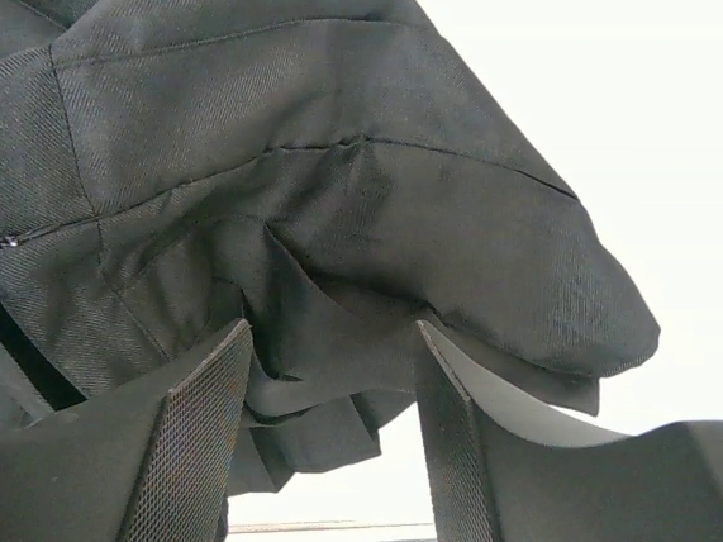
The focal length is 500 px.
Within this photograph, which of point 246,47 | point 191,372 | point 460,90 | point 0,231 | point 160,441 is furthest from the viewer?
point 460,90

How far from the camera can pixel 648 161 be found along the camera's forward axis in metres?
0.27

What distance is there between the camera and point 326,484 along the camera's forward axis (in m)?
0.36

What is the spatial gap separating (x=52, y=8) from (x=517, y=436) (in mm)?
270

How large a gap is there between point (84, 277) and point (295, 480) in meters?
0.24

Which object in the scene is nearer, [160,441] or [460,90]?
[160,441]

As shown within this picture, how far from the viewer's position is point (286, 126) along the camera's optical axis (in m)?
0.21

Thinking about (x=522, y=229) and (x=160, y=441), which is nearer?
(x=160, y=441)

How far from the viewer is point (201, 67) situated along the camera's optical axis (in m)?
0.18

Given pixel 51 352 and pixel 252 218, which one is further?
pixel 252 218

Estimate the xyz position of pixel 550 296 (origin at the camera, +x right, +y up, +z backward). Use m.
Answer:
(0.101, -0.014, -0.268)

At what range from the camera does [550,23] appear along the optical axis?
245 millimetres

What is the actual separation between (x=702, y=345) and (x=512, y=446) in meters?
0.32

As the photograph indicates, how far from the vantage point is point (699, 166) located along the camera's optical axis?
0.894ft

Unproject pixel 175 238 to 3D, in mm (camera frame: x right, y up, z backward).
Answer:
(-79, 14, -209)

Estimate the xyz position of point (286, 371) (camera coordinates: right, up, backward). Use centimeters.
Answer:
(-3.7, -5.0, -24.6)

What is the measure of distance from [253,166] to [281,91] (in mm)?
33

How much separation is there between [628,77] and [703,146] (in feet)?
0.19

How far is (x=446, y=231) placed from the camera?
0.24 m

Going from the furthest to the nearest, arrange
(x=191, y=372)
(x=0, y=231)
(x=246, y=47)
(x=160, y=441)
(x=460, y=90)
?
(x=460, y=90) > (x=246, y=47) > (x=0, y=231) > (x=191, y=372) > (x=160, y=441)

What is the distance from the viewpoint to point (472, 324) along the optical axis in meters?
0.25

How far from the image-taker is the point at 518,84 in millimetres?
256

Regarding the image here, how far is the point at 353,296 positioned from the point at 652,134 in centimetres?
18.2
